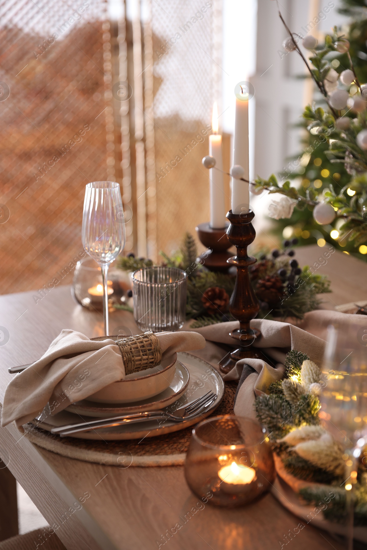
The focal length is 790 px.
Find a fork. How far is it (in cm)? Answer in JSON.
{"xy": [142, 417], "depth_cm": 107.9}
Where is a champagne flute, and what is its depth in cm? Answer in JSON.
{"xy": [103, 230], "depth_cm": 130.4}
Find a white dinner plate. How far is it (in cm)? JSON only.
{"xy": [154, 428], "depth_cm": 107.4}
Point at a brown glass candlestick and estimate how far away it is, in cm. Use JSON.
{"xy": [241, 291], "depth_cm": 123.3}
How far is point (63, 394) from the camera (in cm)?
108.1
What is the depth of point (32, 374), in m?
1.103
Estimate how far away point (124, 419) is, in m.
1.072
